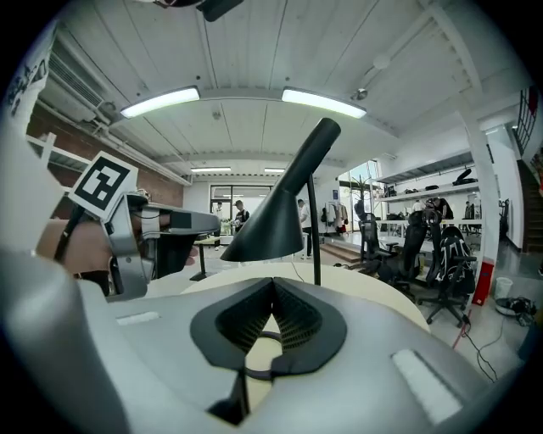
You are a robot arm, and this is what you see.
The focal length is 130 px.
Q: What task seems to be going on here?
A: Reaching toward a desk lamp
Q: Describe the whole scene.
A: A gripper with dark, ridged fingers is held in front of a black desk lamp on a pale round-edged table. Behind it is a large, bright workshop or office with a white ceiling, strip lights, office chairs and shelves. A few people are in the background near the windows.
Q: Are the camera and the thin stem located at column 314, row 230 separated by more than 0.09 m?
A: Yes
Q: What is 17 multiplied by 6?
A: 102
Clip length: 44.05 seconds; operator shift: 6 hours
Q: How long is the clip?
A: The clip is 44.05 seconds long.
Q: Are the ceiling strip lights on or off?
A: On
